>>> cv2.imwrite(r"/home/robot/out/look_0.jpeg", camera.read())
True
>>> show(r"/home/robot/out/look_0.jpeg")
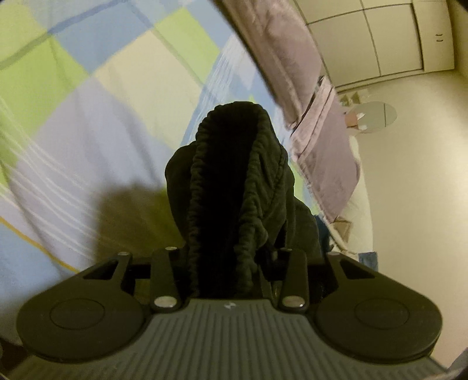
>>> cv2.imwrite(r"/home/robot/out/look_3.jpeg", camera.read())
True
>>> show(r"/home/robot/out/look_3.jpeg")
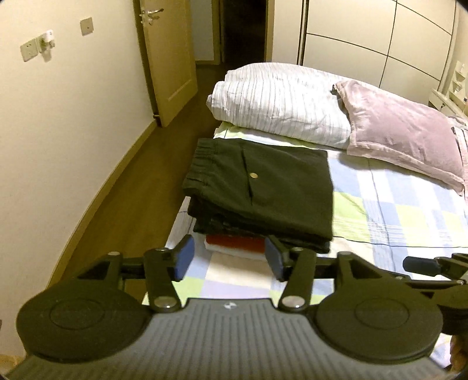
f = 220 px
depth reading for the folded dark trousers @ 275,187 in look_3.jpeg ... 41 centimeters
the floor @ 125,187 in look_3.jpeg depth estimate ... 135 centimeters
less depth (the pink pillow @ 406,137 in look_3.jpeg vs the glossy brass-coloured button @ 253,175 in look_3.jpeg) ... The glossy brass-coloured button
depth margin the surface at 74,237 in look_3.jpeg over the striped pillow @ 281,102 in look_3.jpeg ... 29 centimeters
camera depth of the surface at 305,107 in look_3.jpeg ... 74 centimeters
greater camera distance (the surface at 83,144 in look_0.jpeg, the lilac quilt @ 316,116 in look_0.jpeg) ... The lilac quilt @ 316,116 in look_0.jpeg
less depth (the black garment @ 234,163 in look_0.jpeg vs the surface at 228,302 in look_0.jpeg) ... The surface at 228,302 in look_0.jpeg
